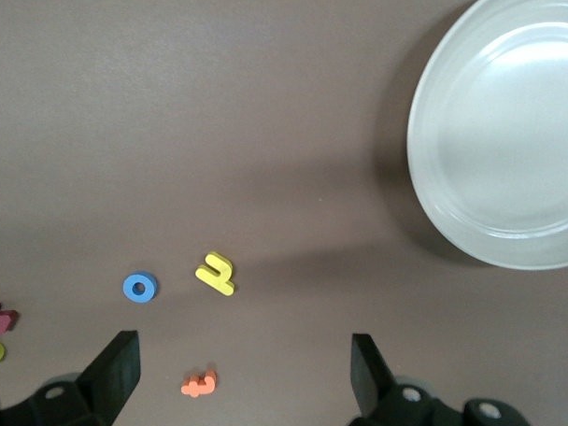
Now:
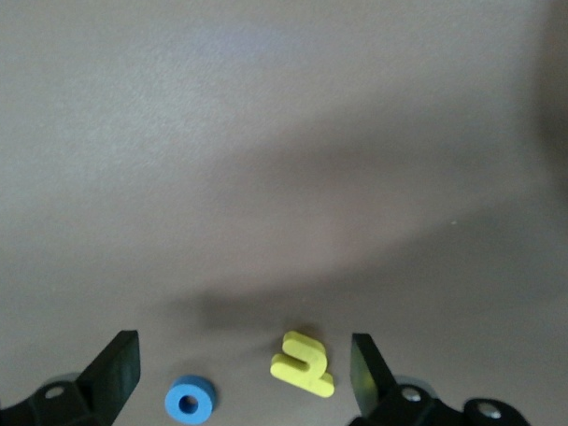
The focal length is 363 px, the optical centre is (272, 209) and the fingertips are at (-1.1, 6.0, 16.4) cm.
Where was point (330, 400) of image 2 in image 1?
[230, 298]
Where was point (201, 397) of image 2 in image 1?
[147, 285]
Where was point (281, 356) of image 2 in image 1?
[204, 264]
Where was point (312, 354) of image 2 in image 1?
[223, 266]
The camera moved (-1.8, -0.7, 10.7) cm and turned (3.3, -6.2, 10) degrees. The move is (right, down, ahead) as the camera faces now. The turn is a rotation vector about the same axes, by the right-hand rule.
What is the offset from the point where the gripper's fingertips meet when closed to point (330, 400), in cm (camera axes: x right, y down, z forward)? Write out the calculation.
Same point in image 1: (230, 298)
Lens distortion: small
With the camera's turn undone = (230, 298) rotated by (-3.3, 6.2, -10) degrees = (287, 323)
Disparity in y = 323 - 400 = -77 px
Pixels from centre = 323 - 209 = 114 px
Depth = (focal length · move down - pixels from centre · move ahead) / disparity = (363 · (-0.7) - 114 · 10.7) / (-77) = (-254.1 - 1219.8) / (-77) = -1473.9 / (-77) = 19.1 cm
Right of the camera = (x - centre x) · depth / focal length = (330 - 272) · 19.1 / 363 = 3.1 cm
Down from the camera = (y - centre y) · depth / focal length = (400 - 209) · 19.1 / 363 = 10.0 cm
Offset = (right, down, depth) - fingertips = (3.1, 10.0, 19.1) - (-1.1, 6.0, 16.4) = (4.2, 4.0, 2.7) cm
Would the fingertips close on that exact spot? no
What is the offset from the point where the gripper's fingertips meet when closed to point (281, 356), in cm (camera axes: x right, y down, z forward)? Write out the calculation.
Same point in image 1: (204, 264)
Lens distortion: small
With the camera's turn undone = (204, 264) rotated by (-3.3, 6.2, -10) degrees = (256, 292)
Disparity in y = 292 - 356 = -64 px
Pixels from centre = 292 - 209 = 83 px
Depth = (focal length · move down - pixels from centre · move ahead) / disparity = (363 · (-0.7) - 83 · 10.7) / (-64) = (-254.1 - 888.1) / (-64) = -1142.2 / (-64) = 17.8 cm
Right of the camera = (x - centre x) · depth / focal length = (281 - 272) · 17.8 / 363 = 0.4 cm
Down from the camera = (y - centre y) · depth / focal length = (356 - 209) · 17.8 / 363 = 7.2 cm
Offset = (right, down, depth) - fingertips = (0.4, 7.2, 17.8) - (-1.1, 6.0, 16.4) = (1.5, 1.2, 1.4) cm
Would the fingertips close on that exact spot? maybe
